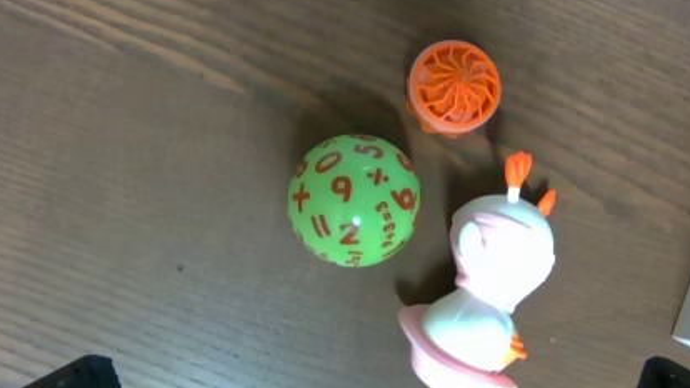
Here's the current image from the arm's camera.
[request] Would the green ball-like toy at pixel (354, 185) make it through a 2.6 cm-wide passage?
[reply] no
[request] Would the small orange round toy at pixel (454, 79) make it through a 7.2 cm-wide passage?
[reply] yes
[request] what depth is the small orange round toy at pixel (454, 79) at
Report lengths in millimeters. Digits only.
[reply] 297
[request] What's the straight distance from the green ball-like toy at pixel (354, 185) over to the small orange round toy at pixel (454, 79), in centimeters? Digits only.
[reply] 9.7
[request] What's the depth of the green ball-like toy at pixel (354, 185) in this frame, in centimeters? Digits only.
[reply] 24.2
